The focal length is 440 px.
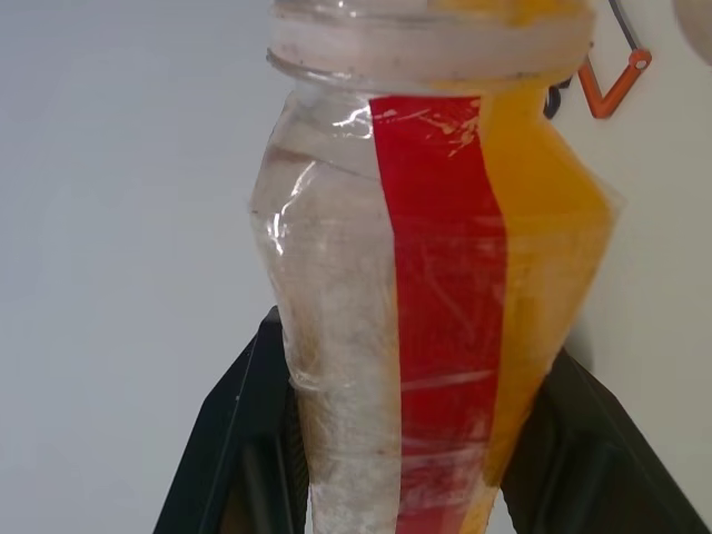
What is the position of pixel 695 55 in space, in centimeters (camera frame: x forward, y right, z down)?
(28.9, 23.0, -14.5)

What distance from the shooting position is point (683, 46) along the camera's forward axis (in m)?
0.301

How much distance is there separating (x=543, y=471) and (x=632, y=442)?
0.043 ft

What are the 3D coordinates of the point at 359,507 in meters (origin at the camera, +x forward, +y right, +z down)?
(0.076, 0.001, 0.042)

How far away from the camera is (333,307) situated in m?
0.060

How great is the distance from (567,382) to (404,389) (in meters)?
0.025

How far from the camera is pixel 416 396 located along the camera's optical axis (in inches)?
2.48

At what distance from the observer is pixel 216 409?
0.203ft

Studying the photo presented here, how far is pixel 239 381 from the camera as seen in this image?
0.065m

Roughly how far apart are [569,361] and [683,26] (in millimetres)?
359

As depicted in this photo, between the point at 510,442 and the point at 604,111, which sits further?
the point at 604,111

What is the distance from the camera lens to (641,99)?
0.343m

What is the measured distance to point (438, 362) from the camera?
0.061 m

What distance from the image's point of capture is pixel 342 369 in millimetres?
63

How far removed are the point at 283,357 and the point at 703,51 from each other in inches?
14.08

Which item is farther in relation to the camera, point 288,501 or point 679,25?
point 679,25

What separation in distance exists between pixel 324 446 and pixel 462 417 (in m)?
0.022

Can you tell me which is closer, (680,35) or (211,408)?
(211,408)

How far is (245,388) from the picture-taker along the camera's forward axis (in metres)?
0.064

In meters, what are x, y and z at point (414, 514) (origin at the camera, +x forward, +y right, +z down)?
(0.075, 0.010, 0.043)
